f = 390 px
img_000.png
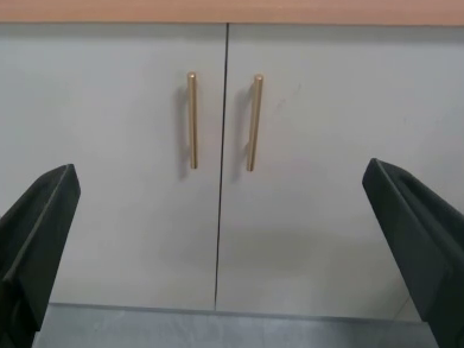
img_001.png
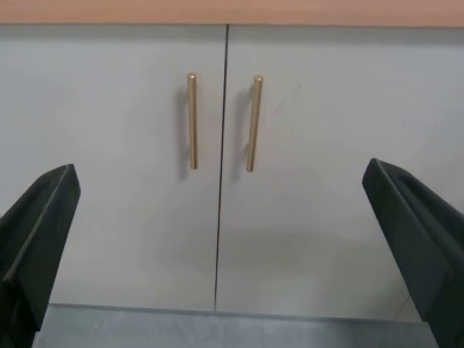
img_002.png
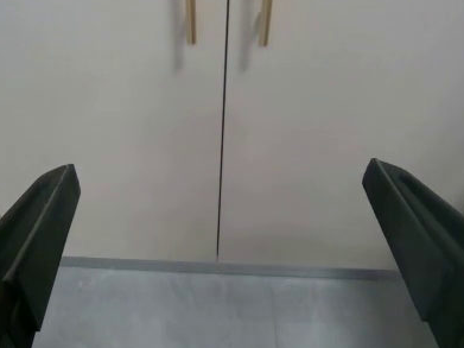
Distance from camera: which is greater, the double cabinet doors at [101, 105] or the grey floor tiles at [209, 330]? grey floor tiles
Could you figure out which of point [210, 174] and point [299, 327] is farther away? point [299, 327]
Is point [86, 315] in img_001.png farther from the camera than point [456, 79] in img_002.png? Yes.
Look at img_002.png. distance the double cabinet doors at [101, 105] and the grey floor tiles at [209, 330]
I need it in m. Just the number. 0.490
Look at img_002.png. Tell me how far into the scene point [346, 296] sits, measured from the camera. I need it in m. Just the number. 0.831
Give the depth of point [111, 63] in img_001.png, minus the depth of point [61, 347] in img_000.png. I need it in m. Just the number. -0.409
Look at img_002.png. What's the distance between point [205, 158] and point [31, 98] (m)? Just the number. 0.258
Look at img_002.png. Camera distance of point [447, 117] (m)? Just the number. 0.539
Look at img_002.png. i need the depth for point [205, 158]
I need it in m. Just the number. 0.583
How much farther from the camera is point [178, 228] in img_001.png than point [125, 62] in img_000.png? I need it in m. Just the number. 0.207
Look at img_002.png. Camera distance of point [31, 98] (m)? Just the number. 0.510
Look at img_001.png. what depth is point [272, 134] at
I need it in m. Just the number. 0.553
